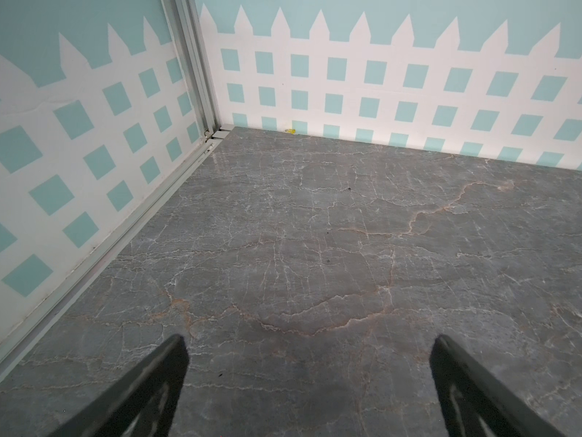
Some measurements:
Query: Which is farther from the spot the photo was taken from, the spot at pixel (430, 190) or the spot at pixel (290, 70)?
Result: The spot at pixel (290, 70)
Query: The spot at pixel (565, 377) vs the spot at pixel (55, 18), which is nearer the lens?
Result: The spot at pixel (565, 377)
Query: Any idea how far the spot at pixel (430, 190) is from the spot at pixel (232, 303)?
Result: 27.1 cm
